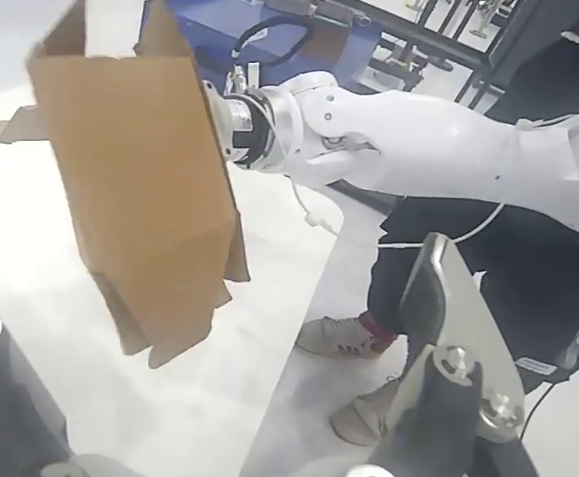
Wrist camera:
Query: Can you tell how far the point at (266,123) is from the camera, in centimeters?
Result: 36.6 centimeters.
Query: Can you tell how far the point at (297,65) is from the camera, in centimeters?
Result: 75.4 centimeters.
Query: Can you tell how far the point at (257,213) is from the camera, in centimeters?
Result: 63.4 centimeters.
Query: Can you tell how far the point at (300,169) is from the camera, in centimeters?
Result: 41.6 centimeters.
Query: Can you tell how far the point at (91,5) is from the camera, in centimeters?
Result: 284.2 centimeters.
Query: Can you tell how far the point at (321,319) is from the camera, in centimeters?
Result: 150.9 centimeters.
